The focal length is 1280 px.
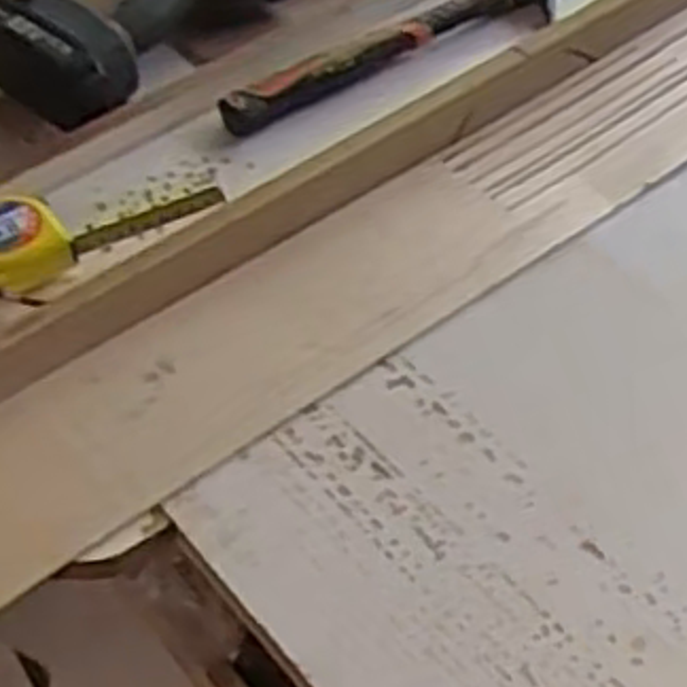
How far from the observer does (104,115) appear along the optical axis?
875 mm

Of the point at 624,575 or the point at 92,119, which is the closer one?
the point at 624,575

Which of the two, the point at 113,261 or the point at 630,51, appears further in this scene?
the point at 630,51

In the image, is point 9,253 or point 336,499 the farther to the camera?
point 9,253

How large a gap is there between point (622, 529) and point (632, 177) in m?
0.28

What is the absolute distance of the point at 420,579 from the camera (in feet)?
2.17

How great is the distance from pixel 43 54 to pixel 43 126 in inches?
2.47

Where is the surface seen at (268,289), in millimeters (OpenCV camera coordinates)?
(-47, -34, 809)

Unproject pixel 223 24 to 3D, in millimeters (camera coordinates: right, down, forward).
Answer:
(-93, -249, 1001)

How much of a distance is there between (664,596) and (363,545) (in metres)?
0.16

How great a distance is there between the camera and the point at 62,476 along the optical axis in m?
0.72

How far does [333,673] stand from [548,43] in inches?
19.54

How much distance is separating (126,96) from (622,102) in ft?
1.16

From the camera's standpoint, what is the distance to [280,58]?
0.90 metres

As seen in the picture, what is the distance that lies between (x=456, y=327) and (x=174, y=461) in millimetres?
189

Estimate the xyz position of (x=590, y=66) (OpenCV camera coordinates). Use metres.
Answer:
(0.178, -0.199, 0.914)

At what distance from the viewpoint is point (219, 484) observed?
0.71 metres

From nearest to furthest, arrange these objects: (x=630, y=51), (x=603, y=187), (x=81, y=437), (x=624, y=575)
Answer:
(x=624, y=575), (x=81, y=437), (x=603, y=187), (x=630, y=51)

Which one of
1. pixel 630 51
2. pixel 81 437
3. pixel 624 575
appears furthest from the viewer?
pixel 630 51

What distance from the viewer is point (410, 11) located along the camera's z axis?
3.142 feet

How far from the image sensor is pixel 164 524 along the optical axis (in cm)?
69.9

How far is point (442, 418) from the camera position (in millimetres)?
728

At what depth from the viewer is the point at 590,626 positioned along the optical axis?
63.0 cm
